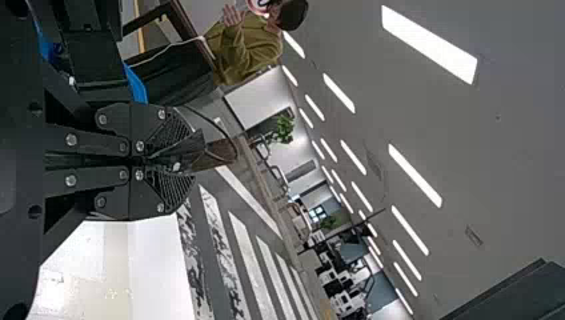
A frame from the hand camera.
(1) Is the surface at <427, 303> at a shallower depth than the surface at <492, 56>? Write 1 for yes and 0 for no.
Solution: 0
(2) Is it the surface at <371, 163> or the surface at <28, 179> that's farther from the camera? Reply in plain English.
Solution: Of the surface at <371, 163> and the surface at <28, 179>, the more remote from the camera is the surface at <371, 163>.
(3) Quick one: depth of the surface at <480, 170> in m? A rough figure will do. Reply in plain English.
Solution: The surface at <480, 170> has a depth from the camera of 3.0 m.
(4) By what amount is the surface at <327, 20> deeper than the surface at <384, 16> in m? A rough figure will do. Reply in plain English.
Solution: The additional distance from the camera to the surface at <327, 20>, beyond the surface at <384, 16>, is 1.5 m.
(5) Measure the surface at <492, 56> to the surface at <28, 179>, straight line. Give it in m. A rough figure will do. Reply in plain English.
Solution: The surface at <28, 179> lies at a distance from the surface at <492, 56> of about 2.8 m.
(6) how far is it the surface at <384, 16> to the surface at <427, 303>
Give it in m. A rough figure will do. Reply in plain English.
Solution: Measured point to point, the surface at <384, 16> and the surface at <427, 303> are 7.0 m apart.
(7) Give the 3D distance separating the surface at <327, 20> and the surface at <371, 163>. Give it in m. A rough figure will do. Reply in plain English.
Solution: The surface at <327, 20> and the surface at <371, 163> sit about 3.1 m from each other.
